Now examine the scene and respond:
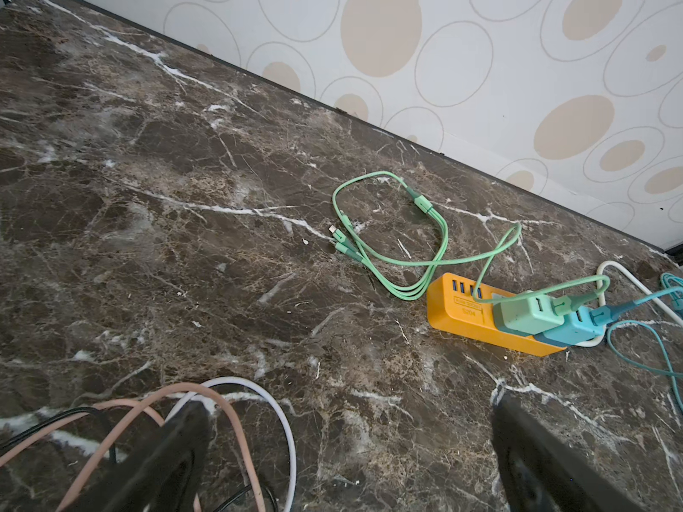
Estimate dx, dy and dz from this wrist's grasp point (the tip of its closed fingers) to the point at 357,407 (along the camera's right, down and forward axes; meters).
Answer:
(0.012, 0.067, 0.144)

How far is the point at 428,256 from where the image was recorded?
0.347 m

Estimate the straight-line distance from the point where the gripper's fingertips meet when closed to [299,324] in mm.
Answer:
165

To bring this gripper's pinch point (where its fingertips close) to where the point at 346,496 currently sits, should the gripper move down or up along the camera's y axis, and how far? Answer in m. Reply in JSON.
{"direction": "down", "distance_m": 0.112}

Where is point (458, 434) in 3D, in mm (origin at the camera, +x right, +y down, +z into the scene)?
(106, 150, 255)

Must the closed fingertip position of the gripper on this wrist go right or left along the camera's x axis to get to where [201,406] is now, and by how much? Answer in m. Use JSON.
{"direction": "left", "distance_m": 0.046}

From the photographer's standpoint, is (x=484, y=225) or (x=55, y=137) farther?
(x=484, y=225)

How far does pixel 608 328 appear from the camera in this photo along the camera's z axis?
392 millimetres

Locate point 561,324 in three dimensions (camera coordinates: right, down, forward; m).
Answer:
(0.205, 0.059, 0.260)

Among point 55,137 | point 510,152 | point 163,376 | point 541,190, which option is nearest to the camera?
point 163,376

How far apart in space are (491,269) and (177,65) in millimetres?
462

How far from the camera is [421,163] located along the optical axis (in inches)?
16.93

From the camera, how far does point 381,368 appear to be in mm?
261

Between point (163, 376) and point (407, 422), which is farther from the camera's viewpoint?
point (407, 422)

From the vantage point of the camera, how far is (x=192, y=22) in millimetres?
388

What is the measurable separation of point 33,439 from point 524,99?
0.608 metres

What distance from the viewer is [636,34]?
344 mm

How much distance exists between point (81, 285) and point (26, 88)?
0.205 m

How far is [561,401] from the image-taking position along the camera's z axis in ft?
1.017

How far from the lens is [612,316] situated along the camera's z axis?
254mm

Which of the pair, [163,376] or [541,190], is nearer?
[163,376]

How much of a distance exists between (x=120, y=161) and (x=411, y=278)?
30.9cm

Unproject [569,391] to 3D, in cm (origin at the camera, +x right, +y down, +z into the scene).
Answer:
(26.1, 14.5, 32.0)

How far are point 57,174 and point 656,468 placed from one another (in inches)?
25.94

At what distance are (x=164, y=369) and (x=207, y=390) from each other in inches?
1.43

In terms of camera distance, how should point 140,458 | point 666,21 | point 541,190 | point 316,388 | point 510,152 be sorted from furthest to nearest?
point 541,190 > point 510,152 > point 666,21 > point 316,388 > point 140,458

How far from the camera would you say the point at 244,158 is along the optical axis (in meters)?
0.322
